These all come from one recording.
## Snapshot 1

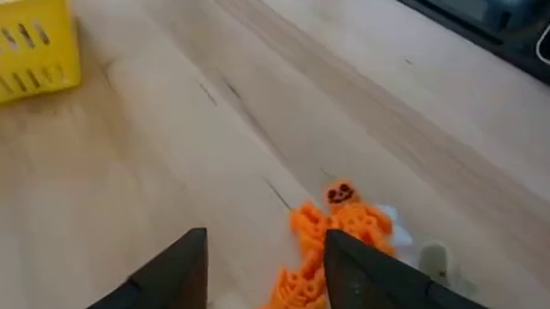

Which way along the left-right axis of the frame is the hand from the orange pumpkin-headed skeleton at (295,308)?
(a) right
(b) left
(b)
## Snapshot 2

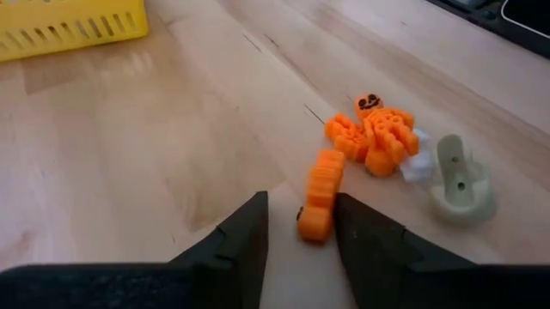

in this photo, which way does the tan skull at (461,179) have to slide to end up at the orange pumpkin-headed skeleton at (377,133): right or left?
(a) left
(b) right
(a)
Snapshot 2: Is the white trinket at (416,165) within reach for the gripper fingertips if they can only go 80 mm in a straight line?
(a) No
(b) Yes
(b)
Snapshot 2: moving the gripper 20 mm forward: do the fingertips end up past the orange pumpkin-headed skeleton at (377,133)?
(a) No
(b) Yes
(b)
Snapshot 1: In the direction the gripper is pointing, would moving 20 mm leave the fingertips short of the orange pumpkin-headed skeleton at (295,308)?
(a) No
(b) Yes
(a)
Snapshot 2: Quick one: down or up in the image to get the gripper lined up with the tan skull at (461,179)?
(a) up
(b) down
(a)
